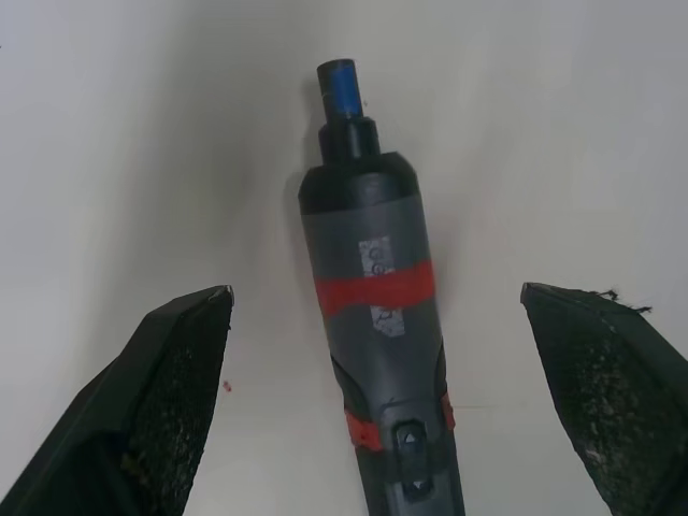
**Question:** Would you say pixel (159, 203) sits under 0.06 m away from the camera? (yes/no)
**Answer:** no

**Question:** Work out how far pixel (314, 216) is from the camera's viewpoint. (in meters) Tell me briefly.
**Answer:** The estimated depth of pixel (314, 216) from the camera is 0.113 m.

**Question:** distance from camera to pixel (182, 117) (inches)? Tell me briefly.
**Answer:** Pixel (182, 117) lies at roughly 4.9 in from the camera.

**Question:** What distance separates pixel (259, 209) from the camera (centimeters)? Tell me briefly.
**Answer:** In this image, the depth of pixel (259, 209) is roughly 13.2 cm.

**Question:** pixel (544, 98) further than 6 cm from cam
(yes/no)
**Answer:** yes

